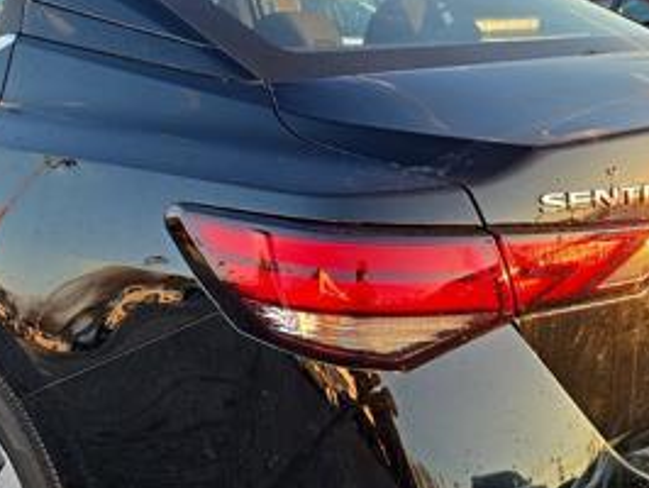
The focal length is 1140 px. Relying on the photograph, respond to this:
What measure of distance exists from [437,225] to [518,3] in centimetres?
129

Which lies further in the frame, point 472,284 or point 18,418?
point 18,418

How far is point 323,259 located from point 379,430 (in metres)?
0.25

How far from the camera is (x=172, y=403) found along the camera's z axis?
1787 millimetres

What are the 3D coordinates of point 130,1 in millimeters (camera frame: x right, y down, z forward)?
(-366, -455, 2163)

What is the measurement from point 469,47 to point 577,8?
0.67 metres

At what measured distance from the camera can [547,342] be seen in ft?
5.56

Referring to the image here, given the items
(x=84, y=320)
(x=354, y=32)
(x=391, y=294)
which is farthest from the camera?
(x=354, y=32)

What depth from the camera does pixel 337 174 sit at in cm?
167

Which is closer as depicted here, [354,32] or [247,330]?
[247,330]

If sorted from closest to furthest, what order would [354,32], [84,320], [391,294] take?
[391,294], [84,320], [354,32]

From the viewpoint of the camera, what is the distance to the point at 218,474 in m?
1.76

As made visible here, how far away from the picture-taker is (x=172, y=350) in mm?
1773

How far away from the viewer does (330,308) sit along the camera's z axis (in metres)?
1.61

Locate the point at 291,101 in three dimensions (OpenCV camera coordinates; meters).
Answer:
(-0.05, -0.23, 1.86)

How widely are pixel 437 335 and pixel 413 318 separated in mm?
44

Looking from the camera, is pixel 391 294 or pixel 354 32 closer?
pixel 391 294

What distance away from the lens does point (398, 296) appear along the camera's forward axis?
5.28 feet

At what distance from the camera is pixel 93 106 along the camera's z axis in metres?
2.04

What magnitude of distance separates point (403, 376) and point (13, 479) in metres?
0.93

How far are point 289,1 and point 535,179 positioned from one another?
0.89 m

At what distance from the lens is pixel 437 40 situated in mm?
2359

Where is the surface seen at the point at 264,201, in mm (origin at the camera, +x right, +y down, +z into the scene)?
(-88, -62, 1674)
